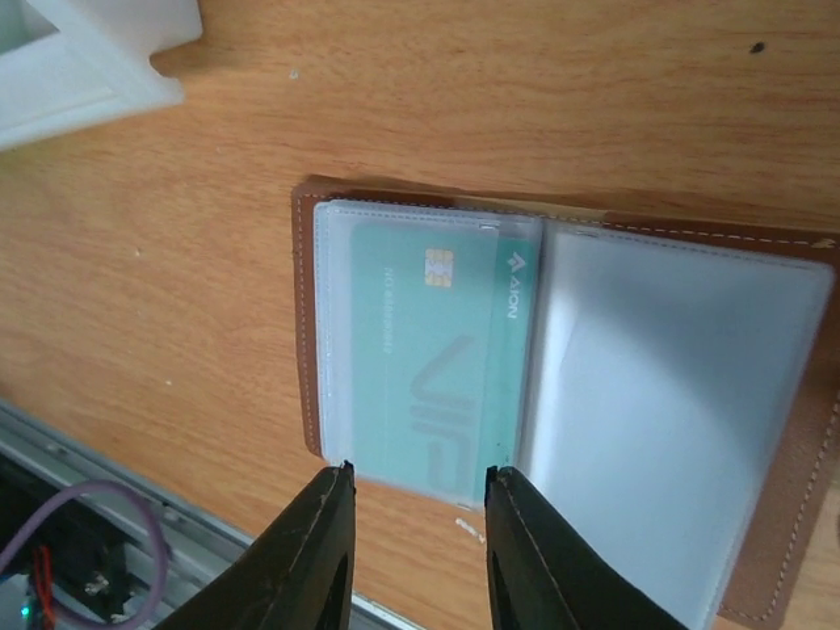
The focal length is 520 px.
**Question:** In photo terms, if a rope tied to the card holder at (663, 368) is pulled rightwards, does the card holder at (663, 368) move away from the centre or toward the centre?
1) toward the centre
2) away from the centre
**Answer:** 2) away from the centre

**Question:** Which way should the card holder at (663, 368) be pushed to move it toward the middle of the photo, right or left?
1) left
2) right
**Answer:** 1) left

